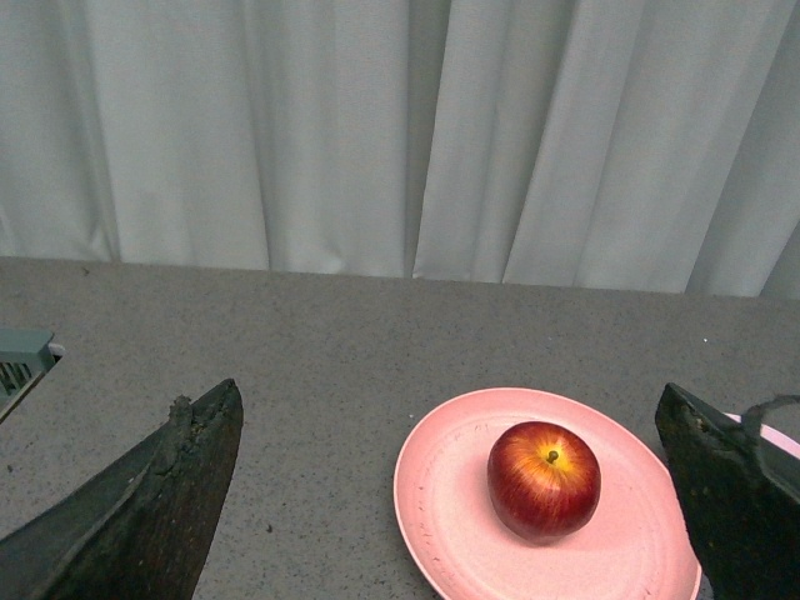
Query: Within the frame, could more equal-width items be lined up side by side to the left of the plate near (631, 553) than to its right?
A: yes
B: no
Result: A
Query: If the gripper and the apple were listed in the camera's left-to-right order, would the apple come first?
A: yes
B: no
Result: B
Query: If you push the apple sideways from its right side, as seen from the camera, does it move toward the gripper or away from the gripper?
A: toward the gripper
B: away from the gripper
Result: A
